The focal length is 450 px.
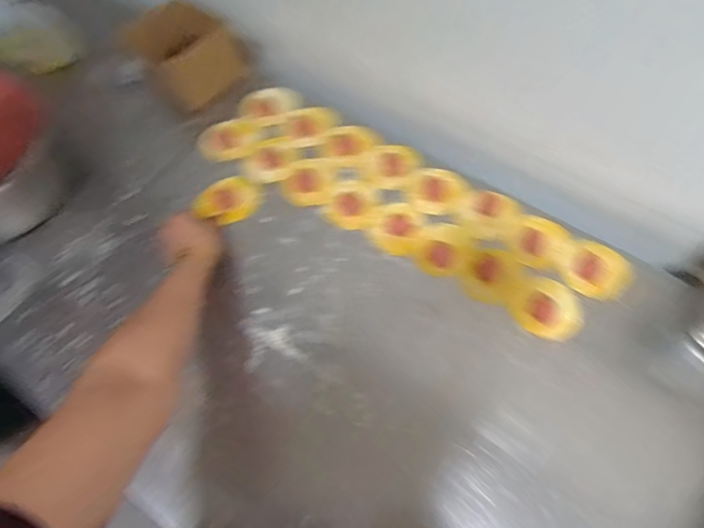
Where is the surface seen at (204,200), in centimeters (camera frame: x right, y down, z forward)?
(-22.3, -9.8, 71.2)

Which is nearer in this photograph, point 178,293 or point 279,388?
point 178,293

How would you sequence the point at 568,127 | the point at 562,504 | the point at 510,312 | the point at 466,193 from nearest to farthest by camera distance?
the point at 562,504 → the point at 510,312 → the point at 466,193 → the point at 568,127

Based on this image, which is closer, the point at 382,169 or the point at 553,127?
the point at 382,169

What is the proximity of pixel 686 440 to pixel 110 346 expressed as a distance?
0.610 meters

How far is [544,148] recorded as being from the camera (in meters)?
1.061

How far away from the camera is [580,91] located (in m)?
0.978

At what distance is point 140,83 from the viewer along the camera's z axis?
886 millimetres

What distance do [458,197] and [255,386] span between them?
389 millimetres

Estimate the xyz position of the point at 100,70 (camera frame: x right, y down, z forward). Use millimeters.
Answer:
(-438, -342, 832)

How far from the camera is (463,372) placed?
559mm

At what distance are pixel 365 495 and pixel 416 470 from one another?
6.5 centimetres

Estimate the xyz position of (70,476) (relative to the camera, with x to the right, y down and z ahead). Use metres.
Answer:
(-0.178, 0.136, 0.304)

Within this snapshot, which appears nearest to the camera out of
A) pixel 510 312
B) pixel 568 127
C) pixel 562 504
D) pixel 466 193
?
pixel 562 504

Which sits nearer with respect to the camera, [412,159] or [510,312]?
[510,312]

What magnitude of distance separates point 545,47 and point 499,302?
2.382ft

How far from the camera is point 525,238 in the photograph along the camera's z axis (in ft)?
2.014

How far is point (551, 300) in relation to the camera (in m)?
0.564

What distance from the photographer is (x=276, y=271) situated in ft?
2.118

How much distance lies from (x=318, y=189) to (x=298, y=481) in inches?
16.20

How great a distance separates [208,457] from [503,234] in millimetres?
476

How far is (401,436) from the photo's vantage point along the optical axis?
1.776 feet

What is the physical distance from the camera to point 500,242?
0.618 m
